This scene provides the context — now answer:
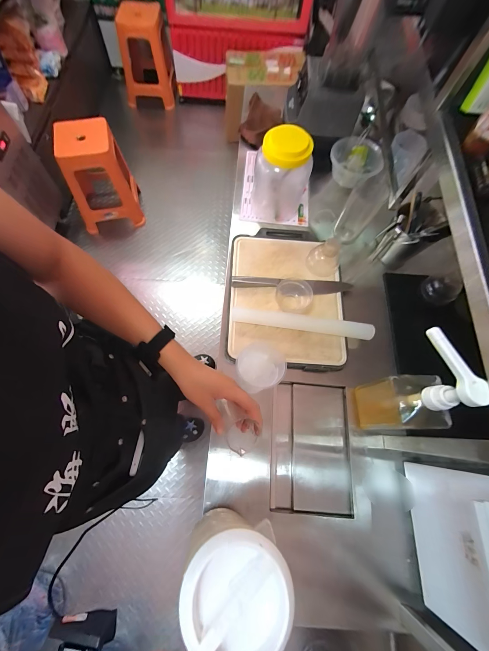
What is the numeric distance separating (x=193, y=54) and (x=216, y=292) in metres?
1.74

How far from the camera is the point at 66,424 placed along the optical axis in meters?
0.21

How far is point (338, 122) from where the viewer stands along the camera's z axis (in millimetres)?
842

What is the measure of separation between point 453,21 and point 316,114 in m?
0.31

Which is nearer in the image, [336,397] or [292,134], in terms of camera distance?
[292,134]

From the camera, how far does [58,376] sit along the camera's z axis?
224mm

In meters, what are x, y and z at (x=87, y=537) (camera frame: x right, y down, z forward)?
(-0.709, 0.961, 1.033)

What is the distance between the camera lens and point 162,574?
0.99 metres

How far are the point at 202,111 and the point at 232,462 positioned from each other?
7.992 feet

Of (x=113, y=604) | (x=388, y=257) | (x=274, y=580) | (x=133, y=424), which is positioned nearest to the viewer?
(x=274, y=580)

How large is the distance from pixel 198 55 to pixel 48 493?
2673 millimetres

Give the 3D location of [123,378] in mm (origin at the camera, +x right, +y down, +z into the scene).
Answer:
(-200, 91, 402)

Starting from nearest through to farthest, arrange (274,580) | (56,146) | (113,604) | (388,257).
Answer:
1. (274,580)
2. (388,257)
3. (113,604)
4. (56,146)

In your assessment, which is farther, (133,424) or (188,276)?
(188,276)

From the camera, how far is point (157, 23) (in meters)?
1.80

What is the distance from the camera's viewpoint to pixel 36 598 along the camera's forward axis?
2.786ft

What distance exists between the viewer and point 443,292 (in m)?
0.72

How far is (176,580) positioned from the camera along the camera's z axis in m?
0.98

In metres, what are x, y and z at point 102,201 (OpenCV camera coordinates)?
(-0.963, -0.809, 1.742)

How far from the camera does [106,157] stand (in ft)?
4.35

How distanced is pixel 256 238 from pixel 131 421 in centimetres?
58.5

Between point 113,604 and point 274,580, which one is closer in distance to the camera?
point 274,580

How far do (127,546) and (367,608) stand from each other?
104.6 cm
